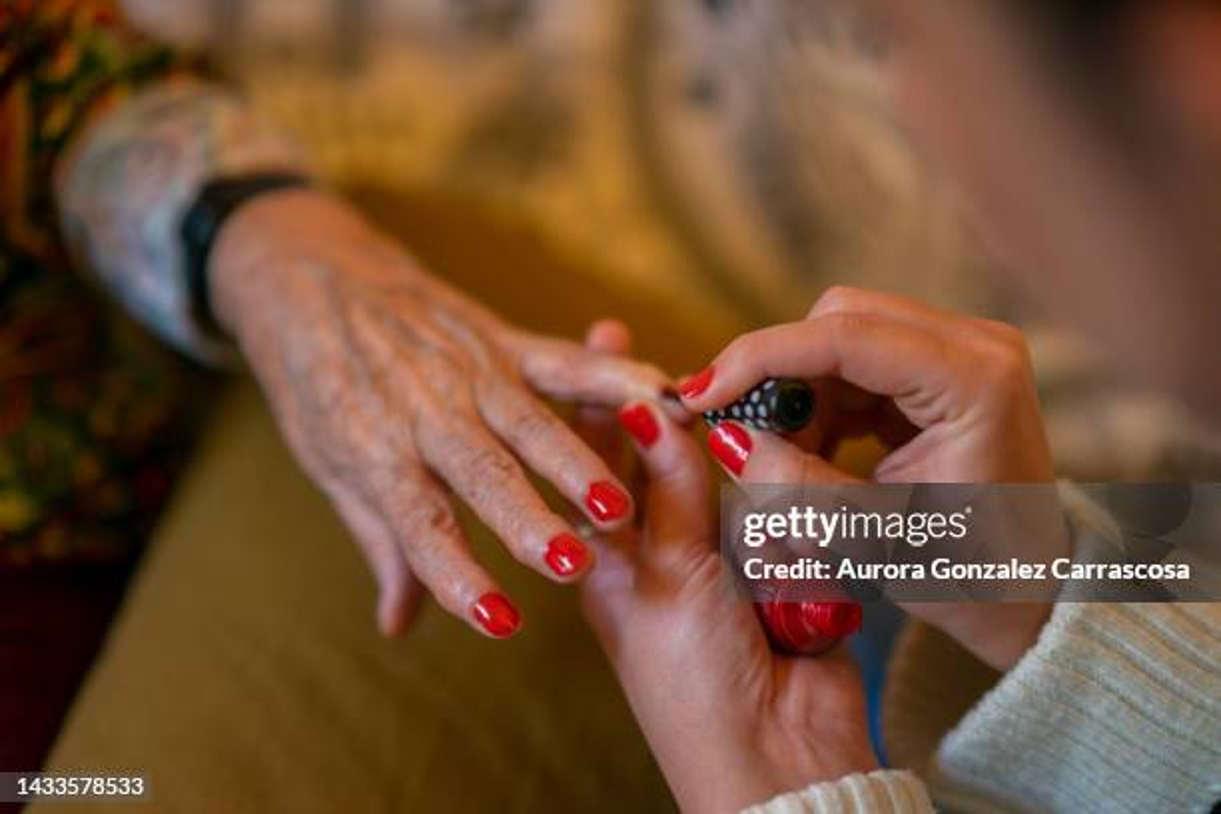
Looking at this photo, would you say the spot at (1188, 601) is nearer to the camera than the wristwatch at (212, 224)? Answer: Yes
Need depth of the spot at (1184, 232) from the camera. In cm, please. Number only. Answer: 55.7
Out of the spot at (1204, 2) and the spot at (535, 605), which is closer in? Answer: spot at (1204, 2)
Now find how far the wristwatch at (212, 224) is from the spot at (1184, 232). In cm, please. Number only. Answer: 36.7
